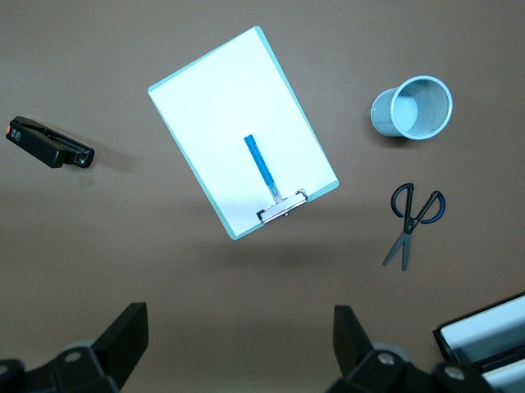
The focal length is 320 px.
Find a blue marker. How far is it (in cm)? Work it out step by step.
Location: (248, 139)
Opposite edges: (247, 136), (279, 201)
Span in pixels = √((279 - 247)² + (201 - 136)²) = 72 px
Physical span ≈ 12.9 cm
Depth = focal length · physical span / span in pixels = 320 · 12.9 / 72 = 57.3 cm
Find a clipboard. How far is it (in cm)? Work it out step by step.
Location: (230, 96)
Opposite edges: (202, 57), (287, 213)
Span in pixels = √((287 - 202)² + (213 - 57)²) = 178 px
Physical span ≈ 30.7 cm
Depth = focal length · physical span / span in pixels = 320 · 30.7 / 178 = 55.2 cm
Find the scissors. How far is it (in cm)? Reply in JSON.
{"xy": [411, 223], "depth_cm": 57.5}
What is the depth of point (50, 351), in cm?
63.1
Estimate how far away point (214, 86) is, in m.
0.544
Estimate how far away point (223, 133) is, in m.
0.557
